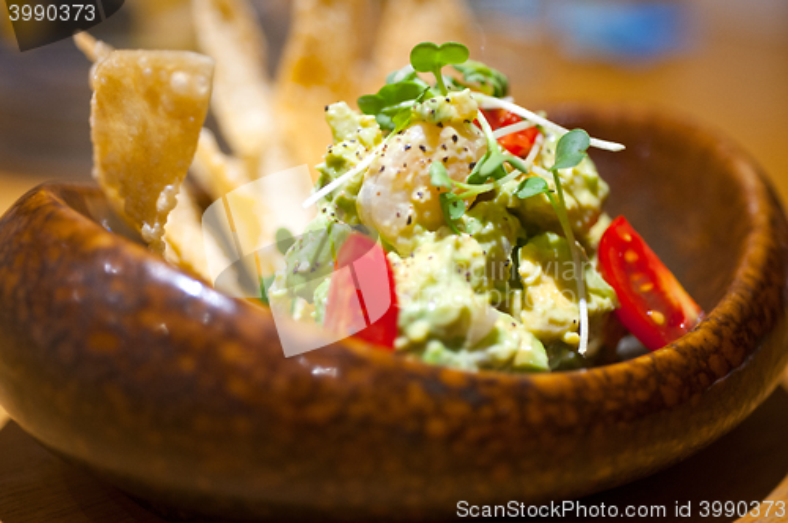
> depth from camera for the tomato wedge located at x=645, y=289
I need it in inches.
7.8 in.
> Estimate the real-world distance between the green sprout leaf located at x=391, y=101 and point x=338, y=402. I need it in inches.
3.1 in.
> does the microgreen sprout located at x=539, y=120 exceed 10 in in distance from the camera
No.
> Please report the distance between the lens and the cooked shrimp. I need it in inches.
6.8 in.
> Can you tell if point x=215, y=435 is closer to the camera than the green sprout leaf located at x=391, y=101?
Yes.
